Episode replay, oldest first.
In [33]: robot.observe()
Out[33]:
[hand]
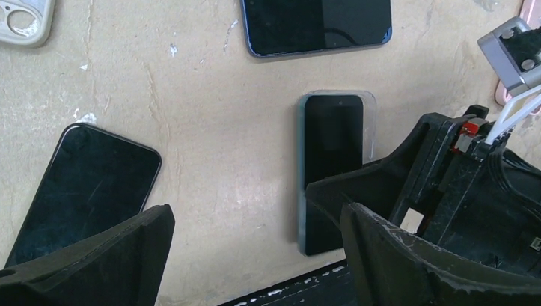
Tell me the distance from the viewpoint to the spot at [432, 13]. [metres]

0.328 m

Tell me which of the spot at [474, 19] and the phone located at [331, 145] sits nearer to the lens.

the phone located at [331, 145]

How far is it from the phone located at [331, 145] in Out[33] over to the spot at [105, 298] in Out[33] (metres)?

0.237 m

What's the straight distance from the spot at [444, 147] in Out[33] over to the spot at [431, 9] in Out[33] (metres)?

0.226 m

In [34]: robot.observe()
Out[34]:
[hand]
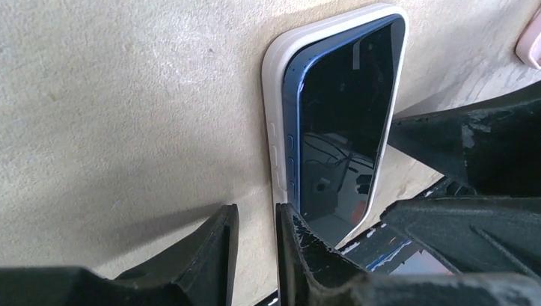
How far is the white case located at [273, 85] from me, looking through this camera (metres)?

0.119 m

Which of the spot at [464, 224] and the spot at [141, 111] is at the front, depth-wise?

the spot at [141, 111]

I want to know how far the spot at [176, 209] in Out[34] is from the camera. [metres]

0.135 m

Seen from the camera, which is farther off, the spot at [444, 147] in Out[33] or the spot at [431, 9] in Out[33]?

the spot at [431, 9] in Out[33]

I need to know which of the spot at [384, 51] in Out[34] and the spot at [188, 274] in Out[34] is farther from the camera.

the spot at [384, 51] in Out[34]

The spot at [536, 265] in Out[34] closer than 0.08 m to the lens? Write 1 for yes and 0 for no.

0

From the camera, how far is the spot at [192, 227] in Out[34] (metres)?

0.147 m

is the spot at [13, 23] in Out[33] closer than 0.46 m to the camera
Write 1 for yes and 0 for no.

1

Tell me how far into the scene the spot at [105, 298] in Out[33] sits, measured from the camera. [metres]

0.088 m

